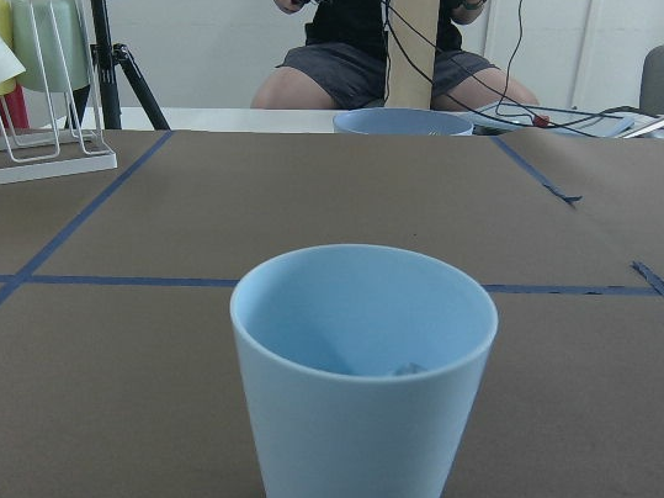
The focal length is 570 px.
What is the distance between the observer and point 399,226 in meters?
0.447

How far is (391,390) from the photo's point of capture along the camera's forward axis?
135 mm

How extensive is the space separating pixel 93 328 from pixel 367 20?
1.424 meters

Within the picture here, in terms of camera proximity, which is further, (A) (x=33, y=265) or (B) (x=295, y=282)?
(A) (x=33, y=265)

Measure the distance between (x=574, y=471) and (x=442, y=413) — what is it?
0.110 metres

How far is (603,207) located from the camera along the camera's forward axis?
0.496m

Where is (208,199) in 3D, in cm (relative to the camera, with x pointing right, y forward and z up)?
(-10.6, 49.2, 4.3)

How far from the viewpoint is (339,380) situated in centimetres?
13.5

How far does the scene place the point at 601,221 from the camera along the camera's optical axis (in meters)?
0.466

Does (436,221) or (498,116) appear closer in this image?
(436,221)

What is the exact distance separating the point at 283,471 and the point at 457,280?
0.267 ft

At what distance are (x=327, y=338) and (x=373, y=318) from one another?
1.8 centimetres

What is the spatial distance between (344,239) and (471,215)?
0.385 feet

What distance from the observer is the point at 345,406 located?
139 millimetres

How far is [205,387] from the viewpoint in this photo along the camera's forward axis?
10.28 inches

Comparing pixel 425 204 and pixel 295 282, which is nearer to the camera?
pixel 295 282

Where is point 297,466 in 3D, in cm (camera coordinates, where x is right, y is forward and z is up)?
(-1.0, 15.9, -6.1)

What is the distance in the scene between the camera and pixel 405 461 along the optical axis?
0.152m

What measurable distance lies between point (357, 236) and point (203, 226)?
118 millimetres

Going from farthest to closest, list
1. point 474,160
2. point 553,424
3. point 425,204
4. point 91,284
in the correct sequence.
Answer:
point 474,160 → point 425,204 → point 91,284 → point 553,424

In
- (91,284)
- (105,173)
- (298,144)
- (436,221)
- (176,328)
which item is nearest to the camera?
(176,328)

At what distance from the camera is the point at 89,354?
11.10 inches

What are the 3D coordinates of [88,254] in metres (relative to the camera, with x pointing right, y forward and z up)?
(-0.166, 0.384, -0.004)
